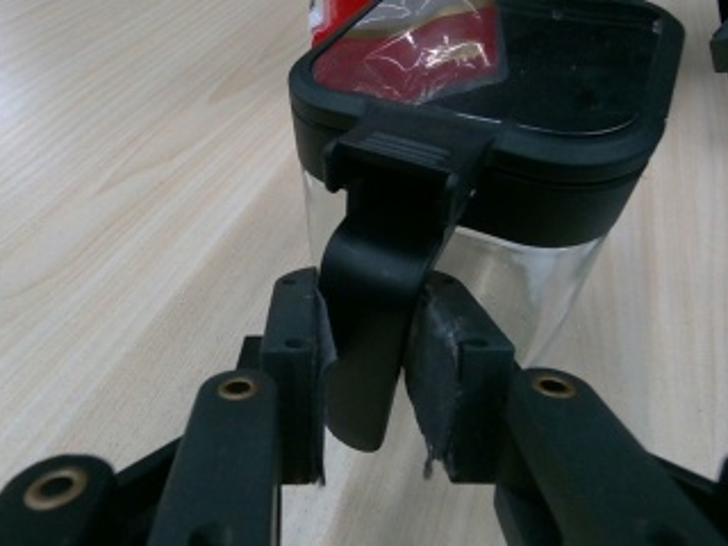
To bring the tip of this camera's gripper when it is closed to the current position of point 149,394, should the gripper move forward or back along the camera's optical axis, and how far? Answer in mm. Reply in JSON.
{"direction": "forward", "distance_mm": 36}

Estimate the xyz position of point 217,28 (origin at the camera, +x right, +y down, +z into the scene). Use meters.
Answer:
(-0.101, -0.168, 0.332)

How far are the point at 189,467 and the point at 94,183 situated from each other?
206 millimetres

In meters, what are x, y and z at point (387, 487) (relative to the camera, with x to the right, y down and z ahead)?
(0.006, 0.058, 0.134)

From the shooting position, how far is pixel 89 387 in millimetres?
151

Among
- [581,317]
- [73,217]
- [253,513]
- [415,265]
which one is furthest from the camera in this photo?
[73,217]

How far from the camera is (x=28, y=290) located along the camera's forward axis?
17.6 cm

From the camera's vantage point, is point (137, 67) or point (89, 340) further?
point (137, 67)

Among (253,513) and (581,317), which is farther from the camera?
(581,317)

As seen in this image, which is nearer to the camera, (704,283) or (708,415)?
(708,415)

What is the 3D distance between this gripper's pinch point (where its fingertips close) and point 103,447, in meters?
0.092

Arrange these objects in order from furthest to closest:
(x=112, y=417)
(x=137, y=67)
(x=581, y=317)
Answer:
(x=137, y=67)
(x=581, y=317)
(x=112, y=417)

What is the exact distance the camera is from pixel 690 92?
0.269 meters

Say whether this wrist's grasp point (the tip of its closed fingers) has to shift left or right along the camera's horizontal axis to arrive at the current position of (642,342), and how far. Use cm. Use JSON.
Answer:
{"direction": "right", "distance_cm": 8.9}

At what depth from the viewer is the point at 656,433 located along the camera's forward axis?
0.145 metres

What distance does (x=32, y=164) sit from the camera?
0.749ft

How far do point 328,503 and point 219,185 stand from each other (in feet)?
0.471

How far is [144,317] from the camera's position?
16.9 centimetres

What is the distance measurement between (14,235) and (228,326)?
11.0 cm

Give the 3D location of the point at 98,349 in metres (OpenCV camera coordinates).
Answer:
(-0.090, 0.026, 0.160)

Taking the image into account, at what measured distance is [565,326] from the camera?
16.9cm

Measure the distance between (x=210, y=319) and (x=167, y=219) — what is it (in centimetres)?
5.9

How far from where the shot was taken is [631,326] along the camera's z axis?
17.0 cm

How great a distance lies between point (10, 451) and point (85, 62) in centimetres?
25.8

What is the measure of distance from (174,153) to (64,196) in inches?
2.09

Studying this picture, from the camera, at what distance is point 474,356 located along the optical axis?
0.071 m

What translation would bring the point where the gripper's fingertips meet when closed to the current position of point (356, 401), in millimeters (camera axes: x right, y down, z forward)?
(-2, 17, -18)
